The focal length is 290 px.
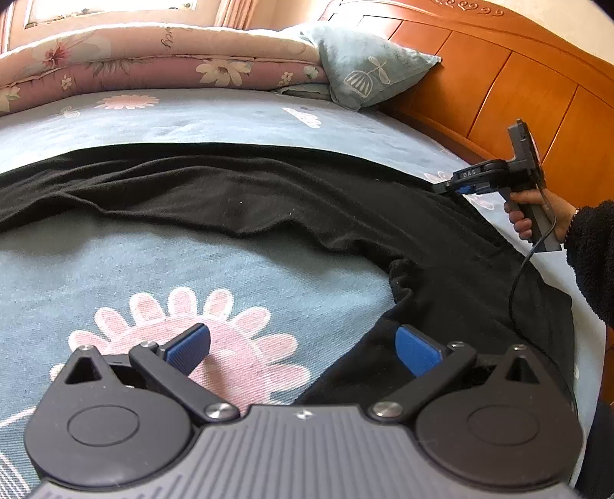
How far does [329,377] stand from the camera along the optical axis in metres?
0.15

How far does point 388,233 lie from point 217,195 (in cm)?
17.2

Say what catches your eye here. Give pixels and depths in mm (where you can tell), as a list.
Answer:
- dangling cable (513,289)
- pale blue pillow (368,65): 769 mm
- blue flowered bedsheet (115,269): 169 mm
- black sleeve (591,250)
- folded pink floral quilt (154,65): 558 mm
- wooden headboard (518,77): 561 mm

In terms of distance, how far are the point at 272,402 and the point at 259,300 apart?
0.07 meters

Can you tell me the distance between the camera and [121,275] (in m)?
0.17

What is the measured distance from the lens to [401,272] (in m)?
0.23

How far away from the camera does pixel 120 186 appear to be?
222mm

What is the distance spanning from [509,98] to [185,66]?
3.133ft

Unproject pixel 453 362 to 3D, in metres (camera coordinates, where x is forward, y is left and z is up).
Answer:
(0.077, -0.047, -0.032)

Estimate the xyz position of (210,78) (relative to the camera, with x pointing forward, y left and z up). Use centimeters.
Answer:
(65.7, 26.6, 51.1)

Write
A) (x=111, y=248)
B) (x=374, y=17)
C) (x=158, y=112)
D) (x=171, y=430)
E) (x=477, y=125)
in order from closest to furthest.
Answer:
1. (x=171, y=430)
2. (x=111, y=248)
3. (x=158, y=112)
4. (x=477, y=125)
5. (x=374, y=17)

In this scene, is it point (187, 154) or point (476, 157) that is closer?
point (187, 154)

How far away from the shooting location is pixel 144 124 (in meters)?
0.37

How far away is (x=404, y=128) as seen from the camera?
33.07 inches

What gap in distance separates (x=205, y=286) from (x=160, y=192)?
0.403 ft

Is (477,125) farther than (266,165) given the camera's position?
Yes

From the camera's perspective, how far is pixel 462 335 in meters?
0.20

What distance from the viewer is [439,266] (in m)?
0.26
